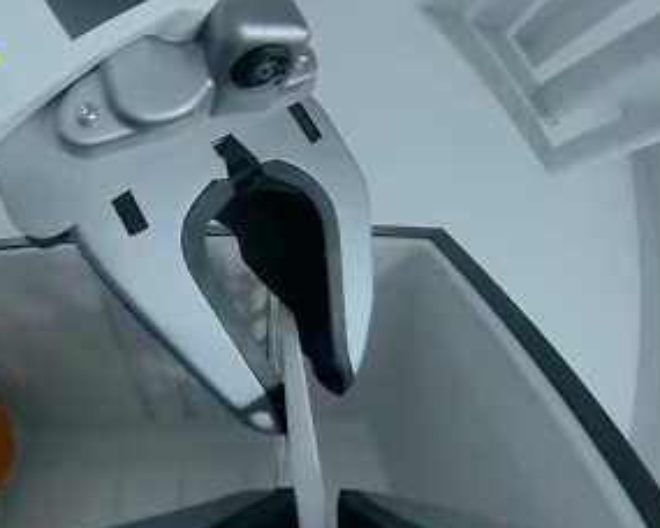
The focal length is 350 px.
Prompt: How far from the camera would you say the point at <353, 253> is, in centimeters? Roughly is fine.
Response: Roughly 13 centimeters from the viewpoint.

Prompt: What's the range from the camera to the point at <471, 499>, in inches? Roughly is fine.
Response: That's 6 inches.

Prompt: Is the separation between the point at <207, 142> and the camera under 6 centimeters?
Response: No.

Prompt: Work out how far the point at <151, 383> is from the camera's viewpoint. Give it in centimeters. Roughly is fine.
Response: About 23 centimeters.

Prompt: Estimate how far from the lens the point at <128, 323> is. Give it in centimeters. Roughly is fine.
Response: Somewhere near 21 centimeters.

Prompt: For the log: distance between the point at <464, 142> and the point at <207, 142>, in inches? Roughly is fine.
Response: That's roughly 38 inches.

